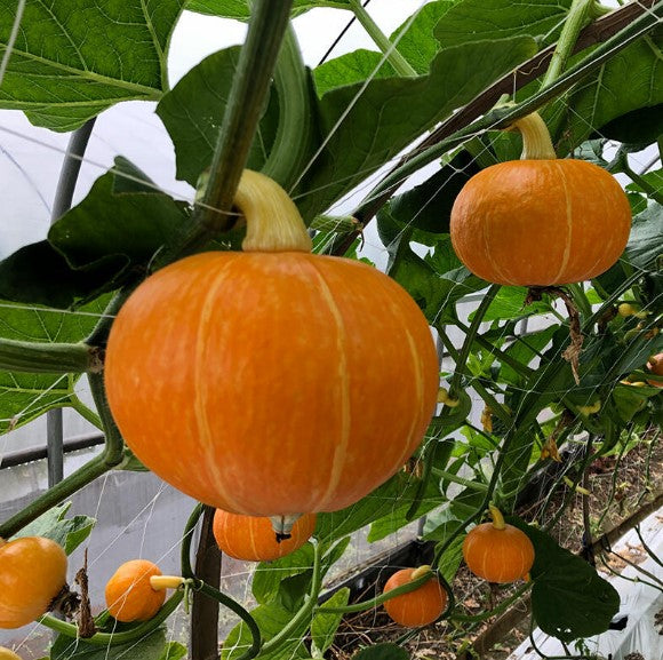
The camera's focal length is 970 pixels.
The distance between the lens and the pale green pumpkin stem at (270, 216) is 36.2 cm.
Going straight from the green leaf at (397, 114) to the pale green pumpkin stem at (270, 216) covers 7.9 cm.
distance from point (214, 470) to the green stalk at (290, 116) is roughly 14.6 cm
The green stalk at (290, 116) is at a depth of 39.1 cm.
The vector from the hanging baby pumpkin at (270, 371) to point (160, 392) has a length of 4.2 cm.
